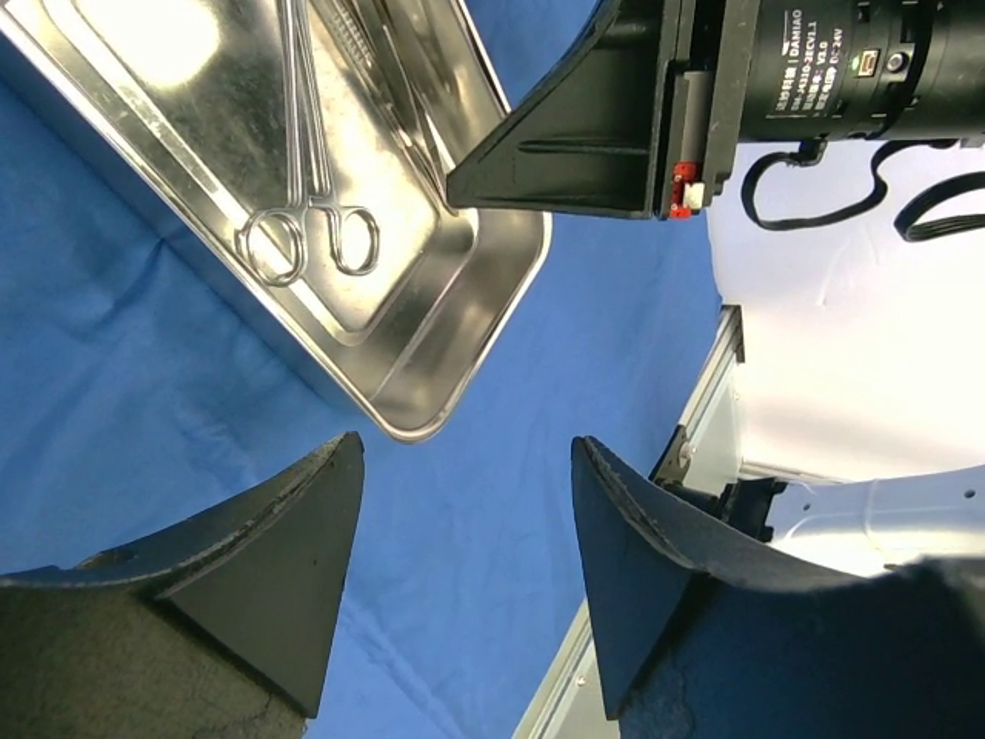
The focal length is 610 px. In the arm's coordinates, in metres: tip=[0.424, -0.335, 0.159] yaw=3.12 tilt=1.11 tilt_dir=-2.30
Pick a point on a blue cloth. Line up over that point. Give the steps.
Blue cloth: at (148, 407)
Going straight down, the gripper lands at: (201, 389)
Error right in the image ~ -0.020 m
Error up in the image ~ -0.003 m
Image right, in the arm's axes = (cos(yaw), sin(yaw)) = (cos(3.12), sin(3.12)) = (-1.000, 0.022)
Image up, in the arm's axes = (-sin(yaw), cos(yaw)) = (-0.022, -1.000)
Move = error right * image right + error up * image up = -0.020 * (-1.000, 0.022) + (-0.003) * (-0.022, -1.000) = (0.020, 0.003) m
New position = tip + move = (0.424, -0.335) + (0.020, 0.003) = (0.444, -0.332) m
Length of the move = sqrt(0.020**2 + 0.003**2) = 0.02022 m
Lined up before the move (within 0.02 m)? 0.02022 >= 0.02, so no
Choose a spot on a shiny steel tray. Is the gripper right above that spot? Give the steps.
Shiny steel tray: at (176, 80)
Going straight down, the gripper lands at: (201, 389)
Error right in the image ~ -0.005 m
Error up in the image ~ 0.111 m
Image right, in the arm's axes = (cos(yaw), sin(yaw)) = (cos(3.12), sin(3.12)) = (-1.000, 0.022)
Image up, in the arm's axes = (-sin(yaw), cos(yaw)) = (-0.022, -1.000)
Move = error right * image right + error up * image up = -0.005 * (-1.000, 0.022) + 0.111 * (-0.022, -1.000) = (0.003, -0.111) m
New position = tip + move = (0.424, -0.335) + (0.003, -0.111) = (0.427, -0.446) m
Length of the move = sqrt(0.003**2 + (-0.111)**2) = 0.111 m
Lined up (within 0.02 m)? 0.111 >= 0.02, so no
